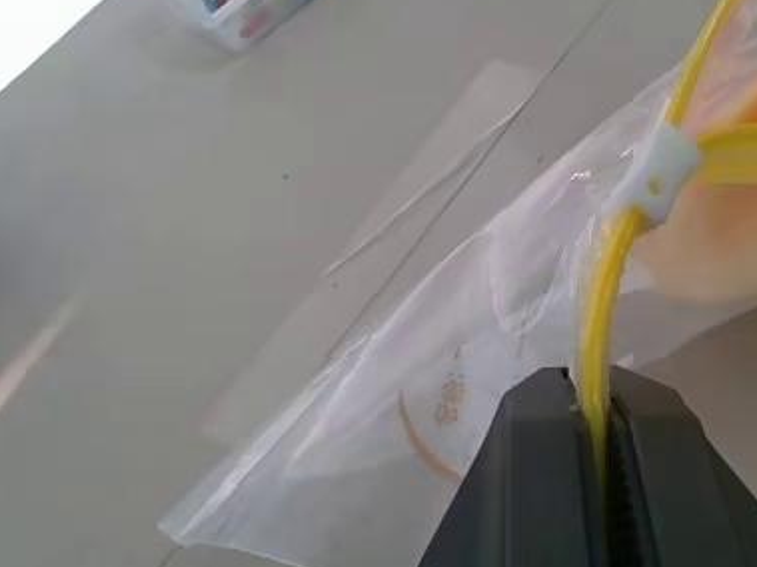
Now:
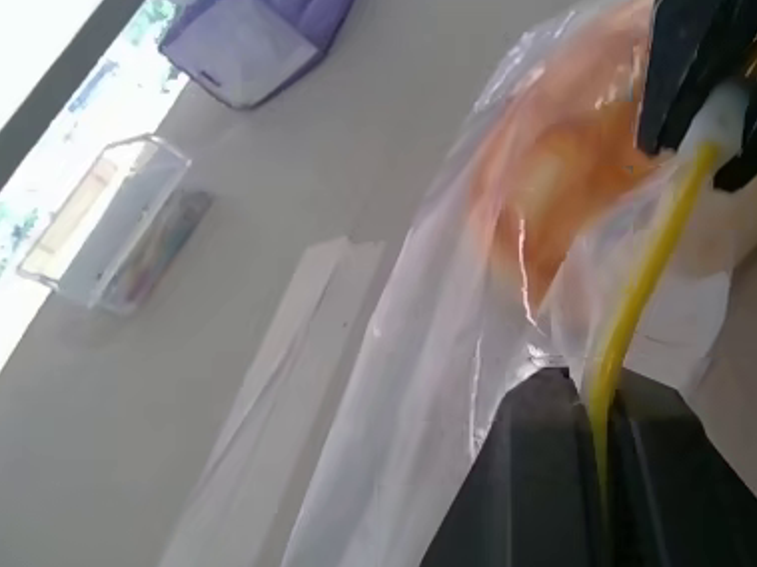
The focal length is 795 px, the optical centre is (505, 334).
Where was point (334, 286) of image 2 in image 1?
[518, 115]
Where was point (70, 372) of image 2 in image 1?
[151, 84]
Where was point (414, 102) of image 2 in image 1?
out of view
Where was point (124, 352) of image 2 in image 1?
[226, 88]
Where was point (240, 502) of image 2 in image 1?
[383, 293]
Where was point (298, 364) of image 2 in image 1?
[466, 180]
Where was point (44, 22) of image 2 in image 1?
out of view
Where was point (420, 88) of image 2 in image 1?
out of view
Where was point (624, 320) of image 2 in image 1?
moved
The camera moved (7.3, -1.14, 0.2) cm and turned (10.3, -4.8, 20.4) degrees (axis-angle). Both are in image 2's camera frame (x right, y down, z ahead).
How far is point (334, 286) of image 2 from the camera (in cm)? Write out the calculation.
Same point in image 1: (518, 115)
Lens distortion: small
With the camera's turn undone = (518, 115) rotated by (-10.3, 4.8, -20.4) degrees = (532, 257)
Disparity in x = 532 - 334 = 198 px
Pixels from centre = 532 - 505 = 27 px
Depth = (focal length * move right - pixels from centre * move ahead) / disparity = (795 * 7.3 - 27 * 0.2) / 198 = (5803.5 - 5.4) / 198 = 5798.1 / 198 = 29.3 cm
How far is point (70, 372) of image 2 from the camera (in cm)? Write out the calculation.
Same point in image 1: (151, 84)
Lens distortion: small
With the camera's turn undone = (151, 84) rotated by (-10.3, 4.8, -20.4) degrees = (199, 355)
Disparity in x = 199 - 70 = 129 px
Pixels from centre = 199 - 505 = -306 px
Depth = (focal length * move right - pixels from centre * move ahead) / disparity = (795 * 7.3 - (-306) * 0.2) / 129 = (5803.5 - (-61.2)) / 129 = 5864.7 / 129 = 45.5 cm
